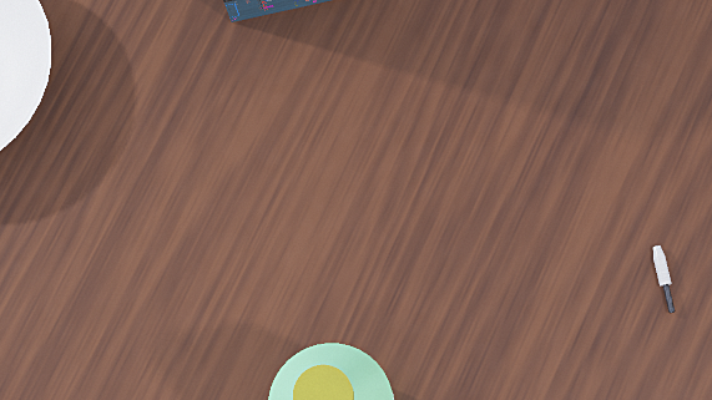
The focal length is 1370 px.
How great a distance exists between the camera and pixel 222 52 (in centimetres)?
91.7

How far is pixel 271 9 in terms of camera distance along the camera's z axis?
2.998ft

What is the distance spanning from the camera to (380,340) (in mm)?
863

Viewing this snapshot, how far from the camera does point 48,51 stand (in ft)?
2.90

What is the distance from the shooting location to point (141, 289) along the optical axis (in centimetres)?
88.0

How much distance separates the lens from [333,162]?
894mm

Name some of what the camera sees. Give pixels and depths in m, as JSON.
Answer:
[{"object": "plug", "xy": [663, 276], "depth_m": 0.856}]

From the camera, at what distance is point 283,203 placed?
0.89m
